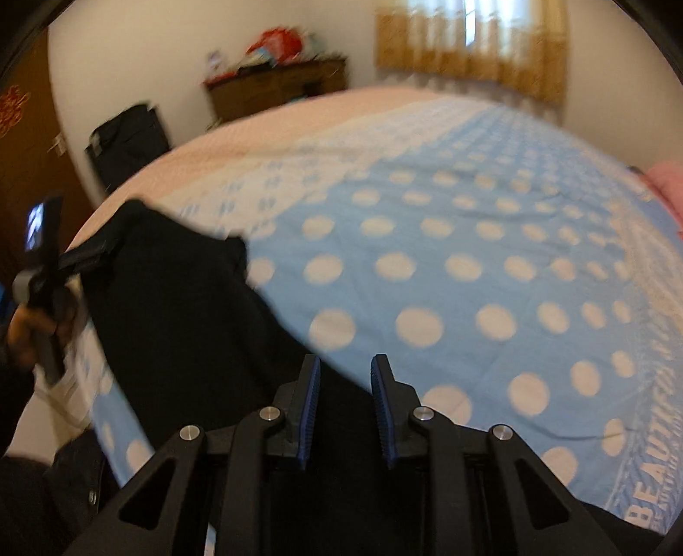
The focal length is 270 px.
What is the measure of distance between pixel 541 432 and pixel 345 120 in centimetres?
64.3

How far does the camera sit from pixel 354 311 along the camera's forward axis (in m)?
0.181

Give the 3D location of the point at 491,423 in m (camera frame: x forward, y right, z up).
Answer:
(0.118, 0.086, -0.082)

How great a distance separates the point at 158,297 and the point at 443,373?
0.739 feet

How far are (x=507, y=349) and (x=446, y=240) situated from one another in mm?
114

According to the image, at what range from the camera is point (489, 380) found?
0.136 m

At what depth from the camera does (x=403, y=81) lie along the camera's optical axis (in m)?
1.771

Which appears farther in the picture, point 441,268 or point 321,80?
point 321,80

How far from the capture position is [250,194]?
317mm

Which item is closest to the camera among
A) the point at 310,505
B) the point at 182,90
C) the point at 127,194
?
the point at 310,505

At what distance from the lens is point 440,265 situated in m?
0.206

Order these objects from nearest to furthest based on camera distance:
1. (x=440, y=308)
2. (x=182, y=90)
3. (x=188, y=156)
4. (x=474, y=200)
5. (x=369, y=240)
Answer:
(x=440, y=308), (x=369, y=240), (x=474, y=200), (x=188, y=156), (x=182, y=90)

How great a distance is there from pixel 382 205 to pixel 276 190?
0.441ft

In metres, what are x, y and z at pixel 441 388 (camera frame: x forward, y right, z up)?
(0.138, 0.059, -0.064)

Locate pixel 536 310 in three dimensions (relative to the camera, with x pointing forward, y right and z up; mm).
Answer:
(165, 152, -23)

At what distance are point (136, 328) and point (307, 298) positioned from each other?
14.4cm

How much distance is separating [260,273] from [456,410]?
0.178 meters

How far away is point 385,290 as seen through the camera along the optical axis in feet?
0.629

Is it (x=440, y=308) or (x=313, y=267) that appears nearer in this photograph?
(x=440, y=308)

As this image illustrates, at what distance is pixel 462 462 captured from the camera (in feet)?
0.160

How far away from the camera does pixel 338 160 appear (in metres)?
0.360

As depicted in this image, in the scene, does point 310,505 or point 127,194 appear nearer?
point 310,505

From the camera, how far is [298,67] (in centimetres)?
157.7
